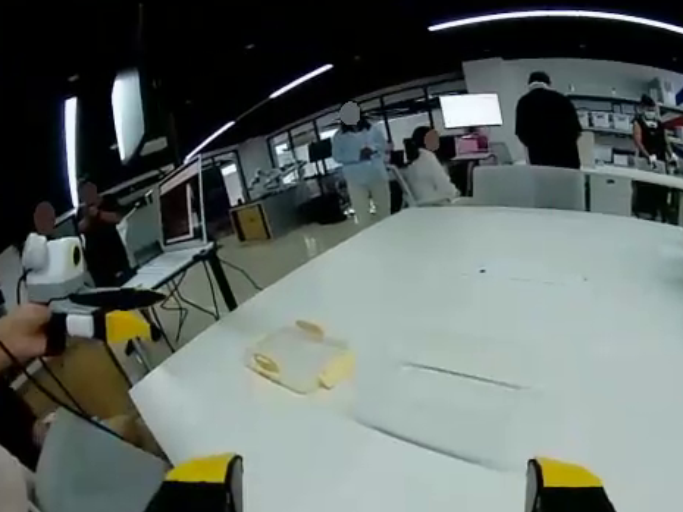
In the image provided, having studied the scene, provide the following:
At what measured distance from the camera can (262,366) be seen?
43.3 centimetres

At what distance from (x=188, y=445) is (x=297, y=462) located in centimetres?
17.2

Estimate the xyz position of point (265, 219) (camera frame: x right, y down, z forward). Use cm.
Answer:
(-113.5, -56.6, 452.2)

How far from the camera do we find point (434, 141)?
2377 millimetres

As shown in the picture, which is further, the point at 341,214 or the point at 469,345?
the point at 341,214

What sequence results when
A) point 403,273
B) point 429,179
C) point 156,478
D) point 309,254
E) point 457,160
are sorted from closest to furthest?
1. point 156,478
2. point 403,273
3. point 429,179
4. point 457,160
5. point 309,254

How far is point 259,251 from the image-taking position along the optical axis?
4162mm

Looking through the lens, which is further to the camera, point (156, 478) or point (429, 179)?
point (429, 179)

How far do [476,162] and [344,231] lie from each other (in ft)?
6.219

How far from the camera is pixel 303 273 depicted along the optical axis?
81.7 cm

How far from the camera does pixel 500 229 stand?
31.13 inches

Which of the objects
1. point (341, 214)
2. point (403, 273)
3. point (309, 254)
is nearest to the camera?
point (403, 273)

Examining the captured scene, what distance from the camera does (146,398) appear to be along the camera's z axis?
1.464ft

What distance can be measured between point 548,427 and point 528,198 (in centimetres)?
98.6

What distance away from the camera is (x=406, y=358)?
1.260ft

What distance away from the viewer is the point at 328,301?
61.4cm

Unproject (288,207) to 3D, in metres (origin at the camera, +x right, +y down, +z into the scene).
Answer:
(-0.832, -0.772, 4.805)

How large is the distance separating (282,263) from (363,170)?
52.38 inches

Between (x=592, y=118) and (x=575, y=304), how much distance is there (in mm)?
4552

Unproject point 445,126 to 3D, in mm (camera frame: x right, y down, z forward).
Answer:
(930, -1264, 2655)

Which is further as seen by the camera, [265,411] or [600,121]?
[600,121]

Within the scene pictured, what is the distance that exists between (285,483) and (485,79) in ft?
17.349

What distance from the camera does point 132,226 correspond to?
14.589ft
